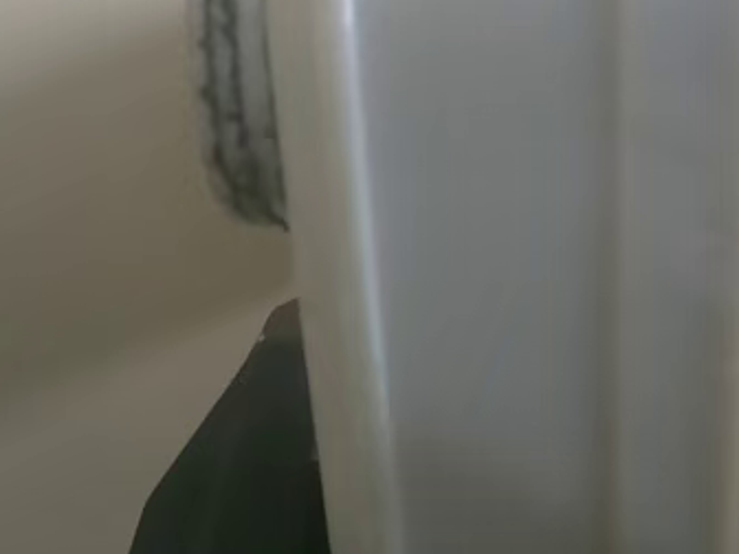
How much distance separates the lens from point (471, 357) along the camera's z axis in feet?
0.189

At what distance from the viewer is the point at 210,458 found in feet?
0.222

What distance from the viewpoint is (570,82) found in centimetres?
5.6

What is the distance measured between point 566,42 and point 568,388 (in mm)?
23

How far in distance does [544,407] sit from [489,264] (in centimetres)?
1.0

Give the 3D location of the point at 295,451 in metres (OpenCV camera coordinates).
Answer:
(-0.006, 0.013, 0.067)

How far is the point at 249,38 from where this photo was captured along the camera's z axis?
63 mm

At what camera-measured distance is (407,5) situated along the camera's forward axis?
0.056 meters

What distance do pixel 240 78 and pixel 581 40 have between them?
0.080ft

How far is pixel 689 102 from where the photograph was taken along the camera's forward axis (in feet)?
0.183

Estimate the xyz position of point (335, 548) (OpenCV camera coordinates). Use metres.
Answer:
(-0.002, 0.019, 0.061)

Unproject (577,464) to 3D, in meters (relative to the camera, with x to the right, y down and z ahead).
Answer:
(0.014, 0.013, 0.058)

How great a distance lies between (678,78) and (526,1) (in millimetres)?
11

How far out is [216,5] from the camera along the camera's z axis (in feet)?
0.208

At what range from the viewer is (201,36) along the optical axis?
64 mm

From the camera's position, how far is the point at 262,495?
63 mm
